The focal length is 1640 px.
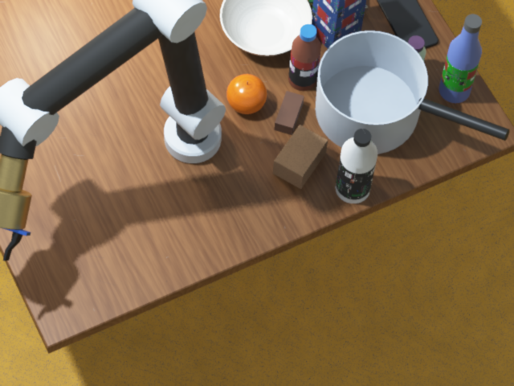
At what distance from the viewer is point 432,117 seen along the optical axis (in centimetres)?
307.3

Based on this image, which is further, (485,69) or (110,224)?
(485,69)

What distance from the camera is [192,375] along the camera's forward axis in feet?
11.77

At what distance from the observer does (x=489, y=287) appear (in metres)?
3.71

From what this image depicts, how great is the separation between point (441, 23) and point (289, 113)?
1.228 feet

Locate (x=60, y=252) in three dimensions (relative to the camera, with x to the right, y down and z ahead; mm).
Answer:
(-349, 105, 2913)

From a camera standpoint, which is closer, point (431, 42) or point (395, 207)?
point (431, 42)

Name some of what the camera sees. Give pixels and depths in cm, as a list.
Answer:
- bottle (462,62): 296.7 cm
- pot (379,92): 309.0 cm

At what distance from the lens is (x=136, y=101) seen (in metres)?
3.06

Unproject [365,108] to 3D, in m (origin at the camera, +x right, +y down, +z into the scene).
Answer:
(0.204, -0.157, 3.071)

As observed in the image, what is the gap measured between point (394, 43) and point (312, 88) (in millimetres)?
180

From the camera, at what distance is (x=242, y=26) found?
10.323ft

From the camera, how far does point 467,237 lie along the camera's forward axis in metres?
3.77

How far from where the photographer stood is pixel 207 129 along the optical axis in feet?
9.61

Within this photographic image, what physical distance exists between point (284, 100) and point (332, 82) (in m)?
0.11

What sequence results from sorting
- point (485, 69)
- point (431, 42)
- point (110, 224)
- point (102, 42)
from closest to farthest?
1. point (102, 42)
2. point (110, 224)
3. point (431, 42)
4. point (485, 69)

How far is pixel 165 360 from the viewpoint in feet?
11.81

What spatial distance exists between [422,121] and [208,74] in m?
0.41
